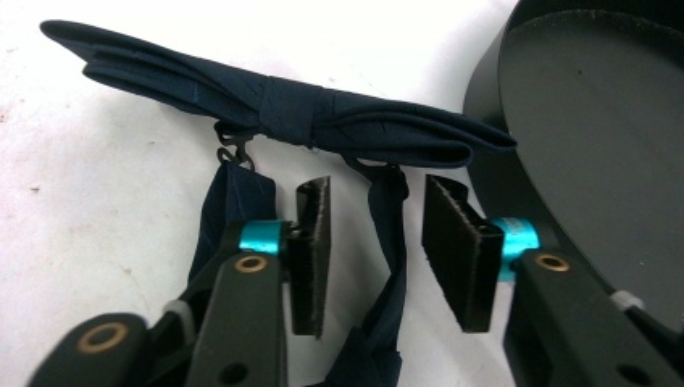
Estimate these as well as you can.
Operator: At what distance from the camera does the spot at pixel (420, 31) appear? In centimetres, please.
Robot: 15.4 cm
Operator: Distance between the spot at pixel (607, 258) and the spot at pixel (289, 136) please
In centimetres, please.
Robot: 12.1 cm
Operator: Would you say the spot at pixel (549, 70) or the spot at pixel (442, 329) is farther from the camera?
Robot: the spot at pixel (549, 70)
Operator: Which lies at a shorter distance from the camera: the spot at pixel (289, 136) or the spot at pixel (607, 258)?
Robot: the spot at pixel (289, 136)
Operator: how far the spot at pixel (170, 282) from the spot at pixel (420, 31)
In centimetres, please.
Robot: 14.0 cm
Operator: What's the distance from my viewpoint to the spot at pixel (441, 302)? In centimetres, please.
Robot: 11.6 cm
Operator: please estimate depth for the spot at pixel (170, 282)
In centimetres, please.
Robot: 10.9 cm
